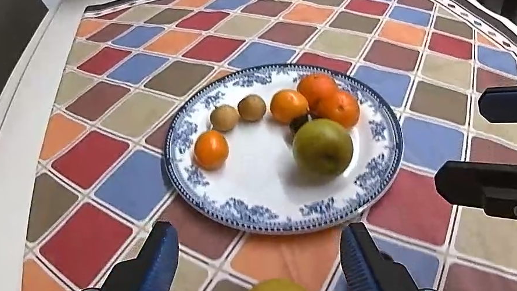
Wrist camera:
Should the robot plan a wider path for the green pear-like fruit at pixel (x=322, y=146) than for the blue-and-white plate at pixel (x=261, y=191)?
No
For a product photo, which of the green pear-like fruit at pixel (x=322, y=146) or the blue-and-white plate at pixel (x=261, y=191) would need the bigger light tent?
The blue-and-white plate
